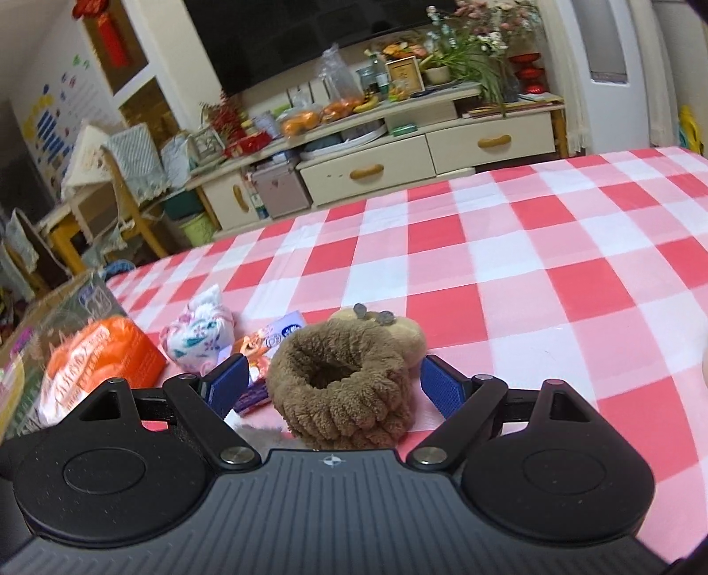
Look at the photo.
**Question:** Determine the distance from point [252, 68] to point [482, 138]. I need it in m.
**Answer:** about 1.030 m

**Question:** Determine the distance from point [597, 304] to point [62, 335]. I need it in m.
**Answer:** about 0.446 m

**Question:** Determine the distance from point [409, 271] to point [499, 63]. I need it in m.
**Answer:** about 1.176 m

**Question:** From where this photo was taken, how far away is point [448, 243] in m?
**Answer:** about 0.265 m

**Question:** What distance separates point [62, 335] from the camera in m?
**Answer:** about 0.244 m

